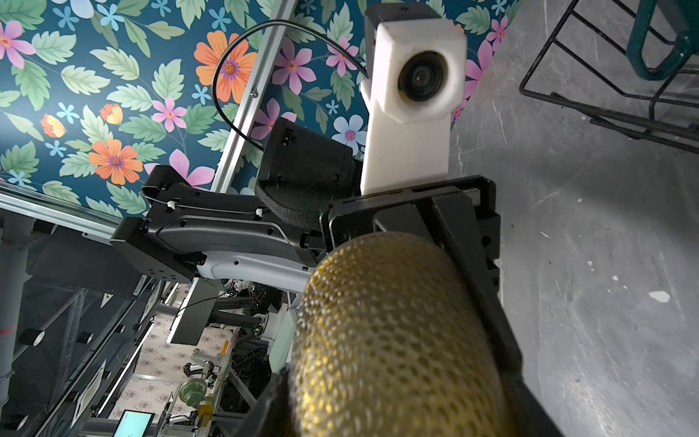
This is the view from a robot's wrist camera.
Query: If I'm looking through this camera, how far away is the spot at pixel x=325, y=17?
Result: ~60 cm
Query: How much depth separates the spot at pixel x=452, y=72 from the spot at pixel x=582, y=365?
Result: ~13 cm
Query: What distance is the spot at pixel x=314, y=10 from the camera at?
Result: ~59 cm
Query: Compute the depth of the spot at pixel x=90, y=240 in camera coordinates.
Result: ~84 cm
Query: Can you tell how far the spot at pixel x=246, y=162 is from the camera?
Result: ~70 cm
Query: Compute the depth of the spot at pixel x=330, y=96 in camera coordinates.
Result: ~66 cm
